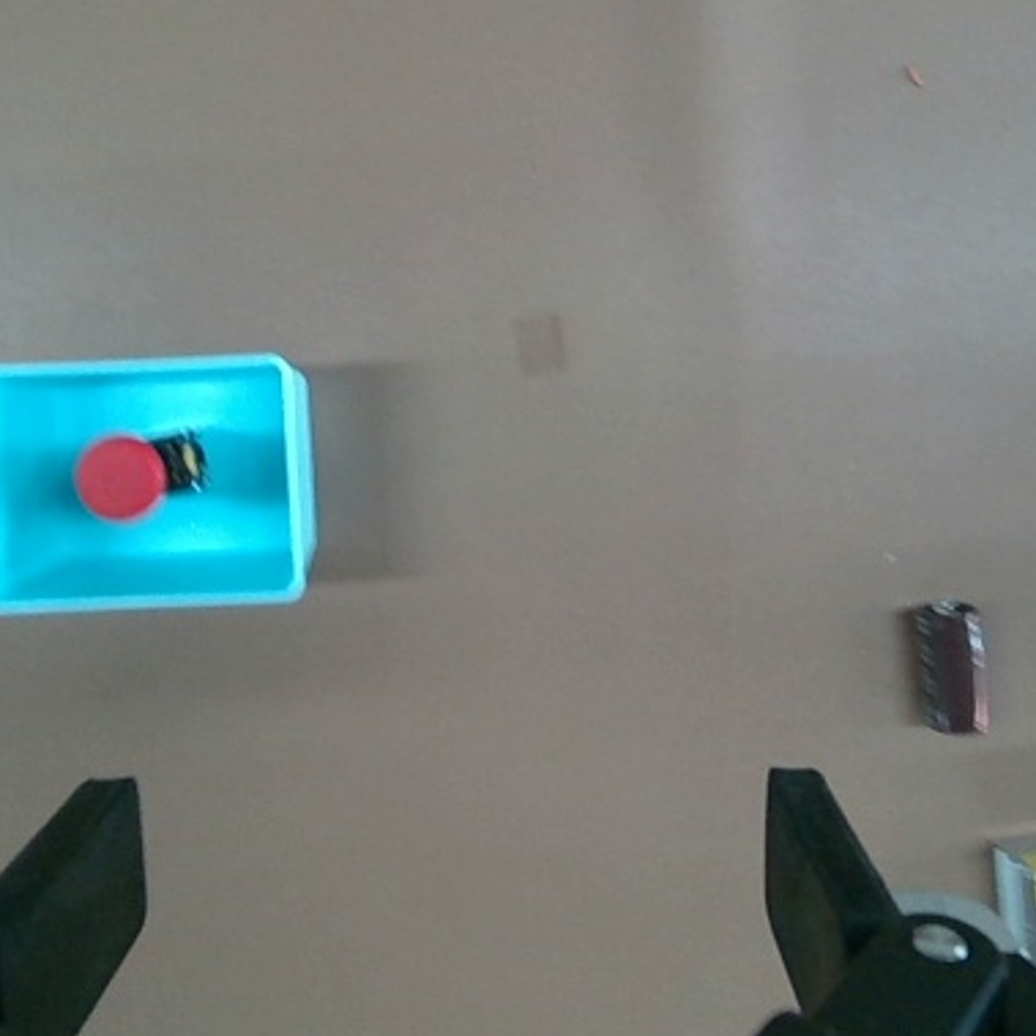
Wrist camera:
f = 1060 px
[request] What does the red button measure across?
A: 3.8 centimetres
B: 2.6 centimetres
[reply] A: 3.8 centimetres
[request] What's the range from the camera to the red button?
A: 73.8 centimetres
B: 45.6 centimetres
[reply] B: 45.6 centimetres
